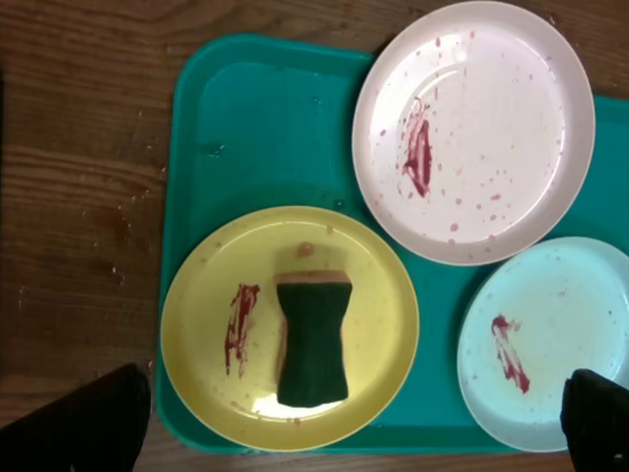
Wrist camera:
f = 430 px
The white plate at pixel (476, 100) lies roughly 0.273 meters from the fingertips.
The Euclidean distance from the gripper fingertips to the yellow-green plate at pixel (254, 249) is 0.230 meters.
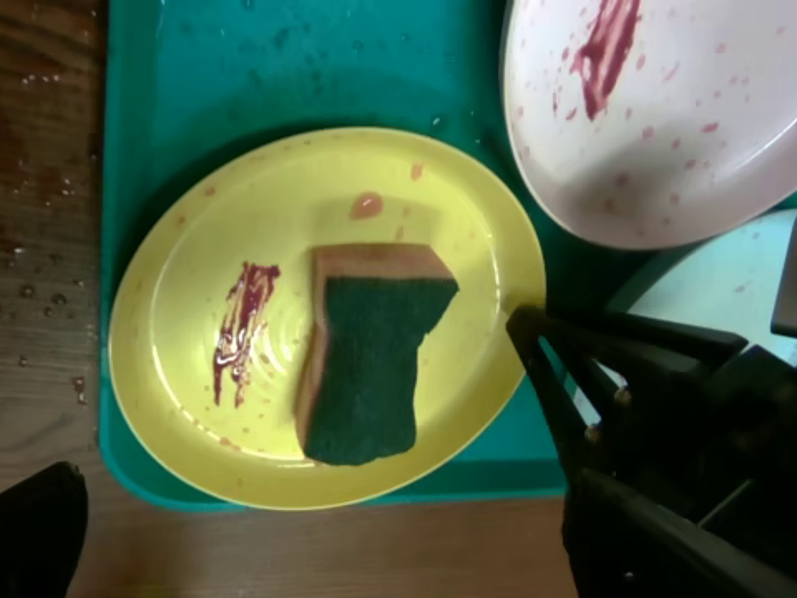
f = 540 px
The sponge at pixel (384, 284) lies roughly 0.119 meters from the fingertips.
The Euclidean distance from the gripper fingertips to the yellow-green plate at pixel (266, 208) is 0.133 meters.
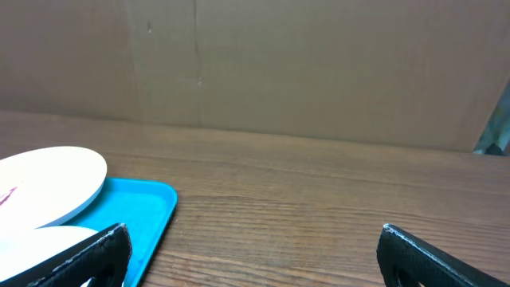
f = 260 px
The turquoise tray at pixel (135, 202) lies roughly 0.334 meters from the fingertips.
